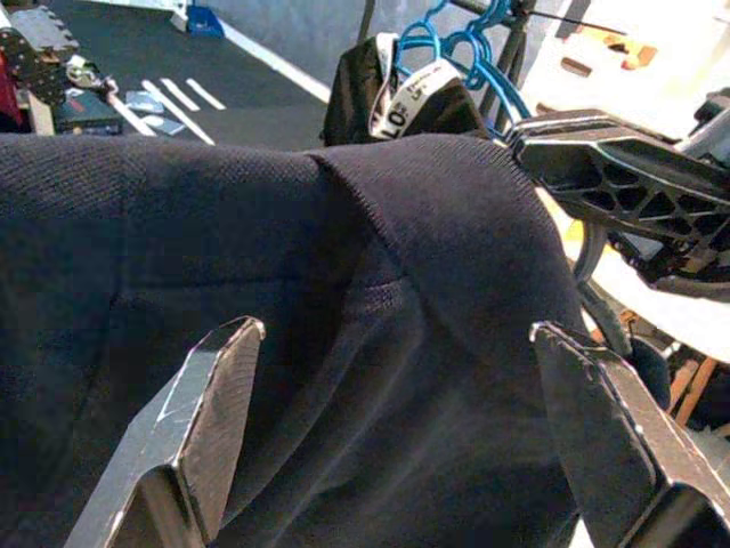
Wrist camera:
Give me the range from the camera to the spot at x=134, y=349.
Depth: 10.4 cm.

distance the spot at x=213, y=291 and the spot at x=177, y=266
approx 1.3 cm

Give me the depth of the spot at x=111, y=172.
Somewhere near 10.0 cm.

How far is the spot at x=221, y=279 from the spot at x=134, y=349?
It's about 2.5 cm.

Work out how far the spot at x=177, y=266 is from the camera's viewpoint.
11.4 cm, roughly.

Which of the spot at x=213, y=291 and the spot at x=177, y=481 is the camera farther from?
The spot at x=213, y=291 is farther.

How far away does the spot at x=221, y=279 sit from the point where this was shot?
The camera is 11.3 cm from the spot at x=221, y=279.

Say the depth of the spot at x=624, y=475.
I'd estimate 7.2 cm.

